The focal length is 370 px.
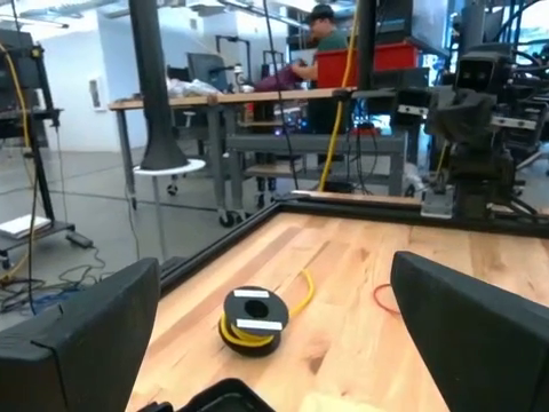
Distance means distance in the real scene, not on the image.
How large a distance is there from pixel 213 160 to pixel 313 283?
244.9 centimetres

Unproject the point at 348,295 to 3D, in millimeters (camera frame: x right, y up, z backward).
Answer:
(93, -115, -483)

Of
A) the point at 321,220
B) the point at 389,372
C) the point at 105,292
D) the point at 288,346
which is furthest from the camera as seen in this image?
the point at 321,220

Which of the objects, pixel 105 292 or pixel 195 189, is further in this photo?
pixel 195 189

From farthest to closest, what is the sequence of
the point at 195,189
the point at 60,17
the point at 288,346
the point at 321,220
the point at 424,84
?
the point at 60,17
the point at 195,189
the point at 424,84
the point at 321,220
the point at 288,346

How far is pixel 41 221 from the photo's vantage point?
2.588 meters

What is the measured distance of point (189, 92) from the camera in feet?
9.195

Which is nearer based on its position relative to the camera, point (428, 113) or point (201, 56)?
point (428, 113)

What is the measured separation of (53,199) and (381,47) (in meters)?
3.632

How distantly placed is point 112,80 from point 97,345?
20.515 ft

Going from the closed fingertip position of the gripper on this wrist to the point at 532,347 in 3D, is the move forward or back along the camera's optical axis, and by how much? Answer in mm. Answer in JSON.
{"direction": "back", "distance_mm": 44}

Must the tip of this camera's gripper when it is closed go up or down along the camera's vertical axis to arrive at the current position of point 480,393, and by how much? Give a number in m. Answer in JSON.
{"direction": "down", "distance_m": 0.017}

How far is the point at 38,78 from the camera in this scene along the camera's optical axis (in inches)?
90.87

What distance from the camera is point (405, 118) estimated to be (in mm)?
576

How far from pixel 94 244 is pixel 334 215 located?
7.705 feet

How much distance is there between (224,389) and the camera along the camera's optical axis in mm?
312

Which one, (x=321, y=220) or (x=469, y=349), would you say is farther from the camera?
(x=321, y=220)

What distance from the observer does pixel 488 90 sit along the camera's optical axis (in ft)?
1.691

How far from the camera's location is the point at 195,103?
2.670 m

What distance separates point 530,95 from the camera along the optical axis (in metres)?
0.518

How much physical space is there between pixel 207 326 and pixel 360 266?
253mm

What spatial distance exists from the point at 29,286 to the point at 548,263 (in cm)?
237.2

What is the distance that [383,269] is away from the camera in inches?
21.52

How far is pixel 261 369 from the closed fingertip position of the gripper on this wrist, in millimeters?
281

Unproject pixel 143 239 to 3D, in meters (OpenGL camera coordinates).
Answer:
(-0.976, -0.252, -2.680)

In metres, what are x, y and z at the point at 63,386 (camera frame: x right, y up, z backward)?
(-0.035, -0.030, -0.059)

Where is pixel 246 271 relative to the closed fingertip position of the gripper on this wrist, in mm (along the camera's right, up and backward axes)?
(-44, -78, -443)
